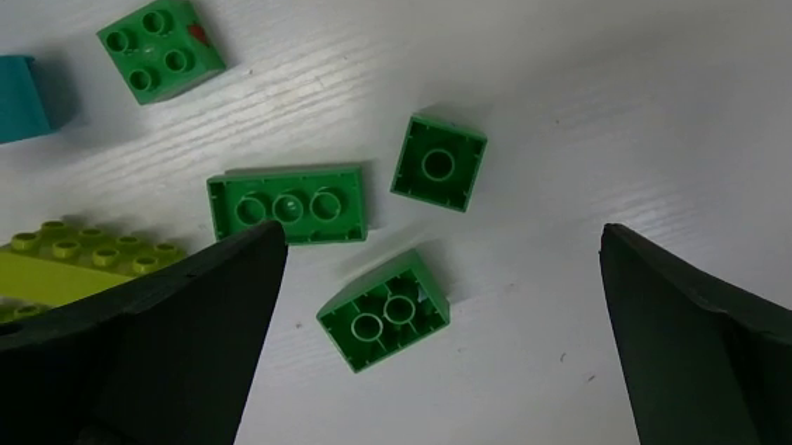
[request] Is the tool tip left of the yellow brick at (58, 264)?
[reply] no
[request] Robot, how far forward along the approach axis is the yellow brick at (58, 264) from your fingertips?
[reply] 1.0 inches
